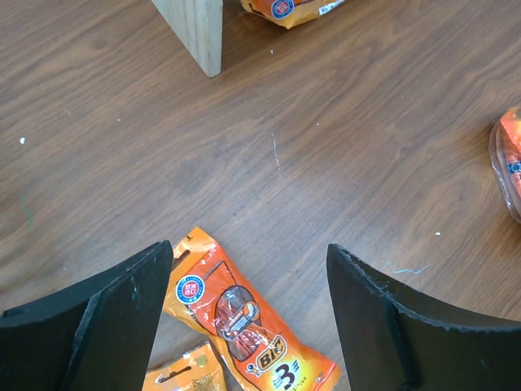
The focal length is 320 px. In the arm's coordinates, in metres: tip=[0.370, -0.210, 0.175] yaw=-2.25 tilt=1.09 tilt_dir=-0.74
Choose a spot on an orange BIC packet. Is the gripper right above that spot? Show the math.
Orange BIC packet: at (210, 296)
Spot straight below the gripper: (236, 263)
Offset right in the image ≈ -0.022 m
Offset up in the image ≈ -0.029 m
Image right, in the arm's axes = (cos(yaw), sin(yaw)) = (cos(-2.25), sin(-2.25)) = (-0.628, -0.778)
Image up, in the arm's axes = (-sin(yaw), cos(yaw)) = (0.778, -0.628)
Move = offset right * image right + offset up * image up = -0.022 * (-0.628, -0.778) + (-0.029) * (0.778, -0.628) = (-0.009, 0.035) m
Goal = tip + move = (0.370, -0.210) + (-0.009, 0.035) = (0.361, -0.175) m
Length of the move = sqrt((-0.009)^2 + 0.035^2) = 0.036 m
Lined up (within 0.02 m)? 0.036 >= 0.02, so no
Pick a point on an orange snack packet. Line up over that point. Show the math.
Orange snack packet: at (288, 14)
Spot straight below the gripper: (236, 263)
Offset right in the image ≈ 0.049 m
Offset up in the image ≈ 0.256 m
Image right, in the arm's axes = (cos(yaw), sin(yaw)) = (cos(-2.25), sin(-2.25)) = (-0.628, -0.778)
Image up, in the arm's axes = (-sin(yaw), cos(yaw)) = (0.778, -0.628)
Move = offset right * image right + offset up * image up = 0.049 * (-0.628, -0.778) + 0.256 * (0.778, -0.628) = (0.168, -0.199) m
Goal = tip + move = (0.370, -0.210) + (0.168, -0.199) = (0.538, -0.409) m
Length of the move = sqrt(0.168^2 + (-0.199)^2) = 0.260 m
Already lined up (within 0.02 m)? 0.260 >= 0.02, so no
